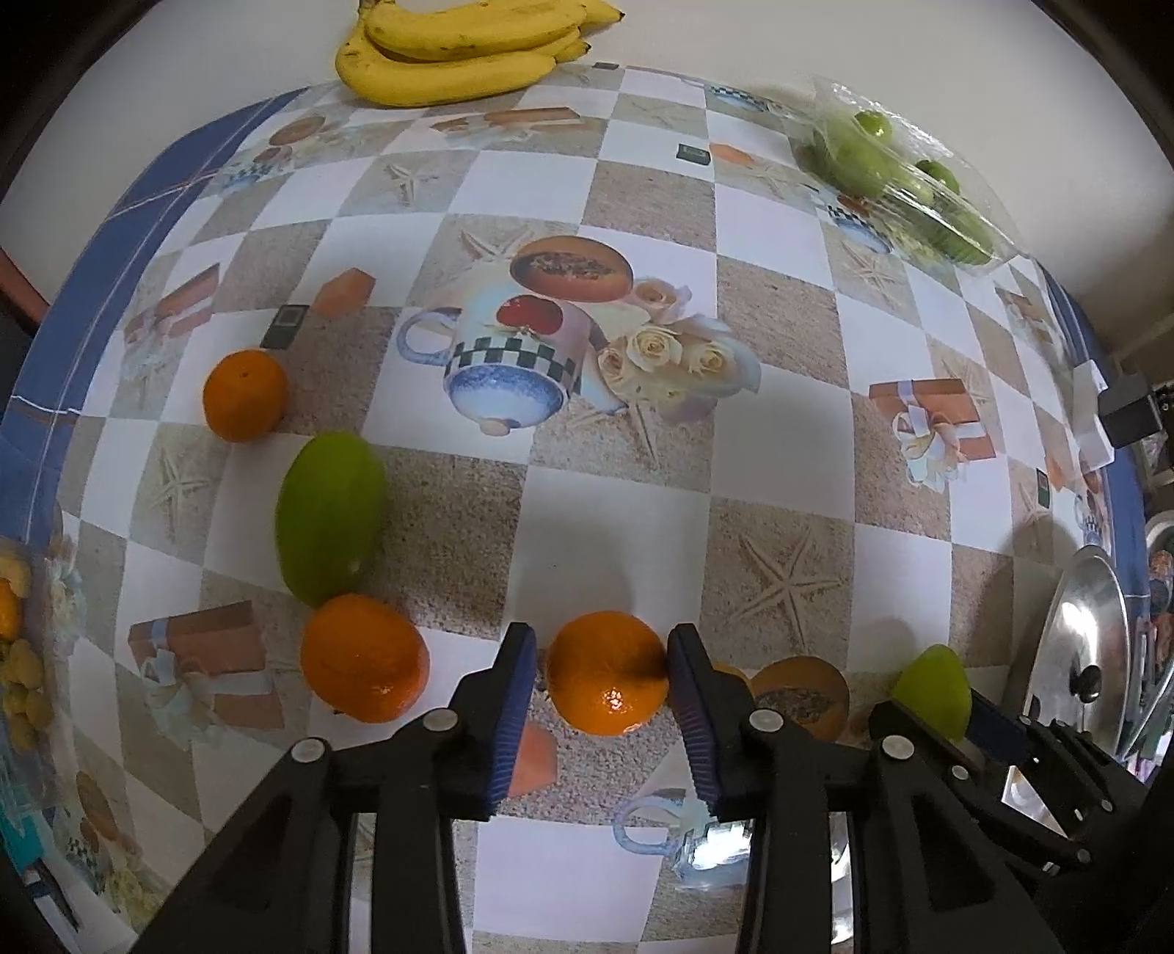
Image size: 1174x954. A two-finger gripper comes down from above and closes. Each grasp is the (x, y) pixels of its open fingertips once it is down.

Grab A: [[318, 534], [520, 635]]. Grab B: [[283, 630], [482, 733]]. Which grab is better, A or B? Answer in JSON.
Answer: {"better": "B", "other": "slips"}

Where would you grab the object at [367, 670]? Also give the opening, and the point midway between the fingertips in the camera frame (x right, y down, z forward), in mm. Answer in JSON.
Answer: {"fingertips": [[357, 563], [412, 743]], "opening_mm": 62, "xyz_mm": [-69, 45, 129]}

